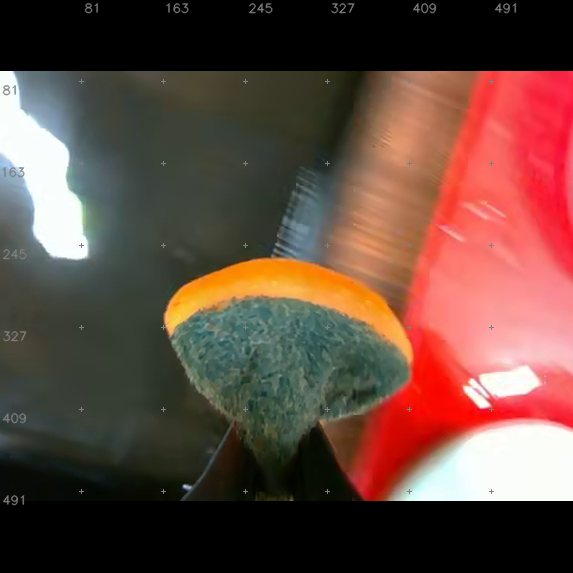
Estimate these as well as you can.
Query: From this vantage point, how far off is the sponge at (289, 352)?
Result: 7.6 cm
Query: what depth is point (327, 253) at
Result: 19.8 cm
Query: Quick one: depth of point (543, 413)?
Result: 22.6 cm
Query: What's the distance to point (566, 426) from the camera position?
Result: 22.9 cm
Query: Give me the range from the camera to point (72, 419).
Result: 17.6 cm
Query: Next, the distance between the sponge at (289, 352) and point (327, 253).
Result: 12.7 cm
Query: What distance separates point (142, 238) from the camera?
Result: 18.0 cm
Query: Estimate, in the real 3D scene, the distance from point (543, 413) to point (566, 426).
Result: 1.8 cm
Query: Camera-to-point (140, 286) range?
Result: 18.0 cm
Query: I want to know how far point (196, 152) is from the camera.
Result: 18.3 cm
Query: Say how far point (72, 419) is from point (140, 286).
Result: 6.9 cm
